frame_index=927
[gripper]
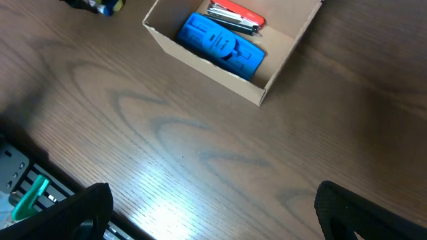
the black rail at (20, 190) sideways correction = Left: 12.9in
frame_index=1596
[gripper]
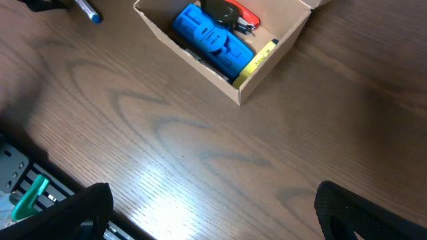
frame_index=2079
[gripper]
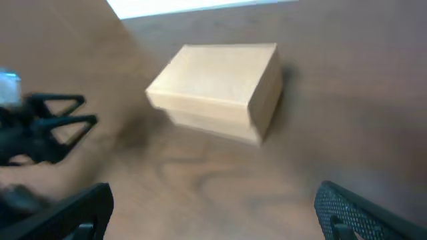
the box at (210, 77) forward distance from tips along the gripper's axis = 10.7in
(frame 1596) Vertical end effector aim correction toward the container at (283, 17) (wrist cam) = Up
